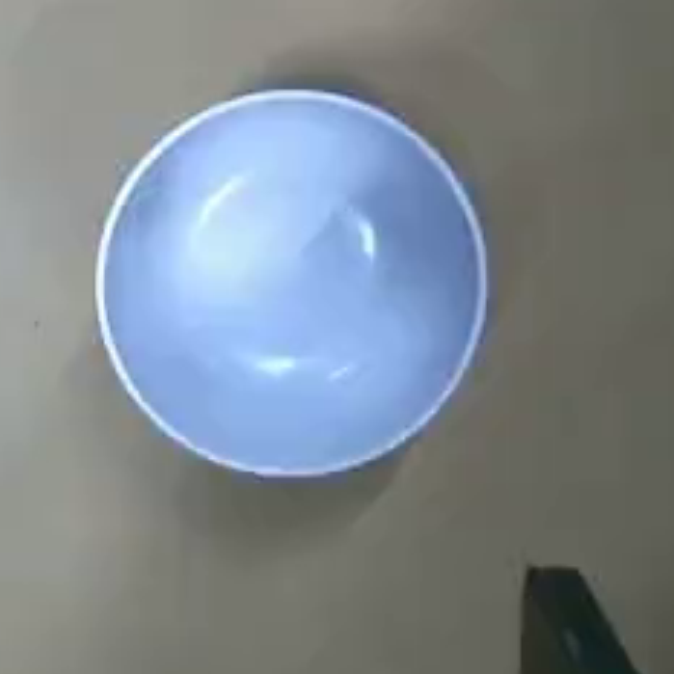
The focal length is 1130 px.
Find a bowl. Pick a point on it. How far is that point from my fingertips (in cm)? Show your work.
Where the fingertips would meet: pixel (200, 585), depth ≈ 15.6 cm
Bowl: pixel (290, 279), depth ≈ 44.2 cm
Forward = object depth − fingertip depth = 44.2 − 15.6 = 28.6 cm
Right of the fingertips ≈ 2.0 cm
Down from the fingertips ≈ -2.8 cm
Straight-line distance = √(forward² + right² + down²) = √(28.6² + 2.0² + (-2.8)²) = 28.8 cm
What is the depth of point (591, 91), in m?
0.441
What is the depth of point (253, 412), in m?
0.428
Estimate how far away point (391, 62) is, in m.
0.438
